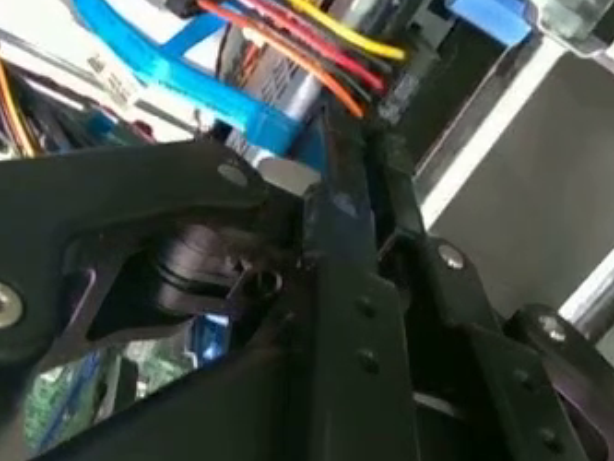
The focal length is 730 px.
The camera's distance to the spot at (369, 104) comes out to 6.1 inches.
The spot at (37, 316) sits 3.0 inches from the camera.
Going straight from the spot at (507, 76) to the spot at (37, 316) covers 4.7 inches.
Measured from the camera, the closer of the spot at (482, 329) and the spot at (369, 93) is the spot at (482, 329).
The spot at (507, 76) appears at a camera distance of 6.3 inches.
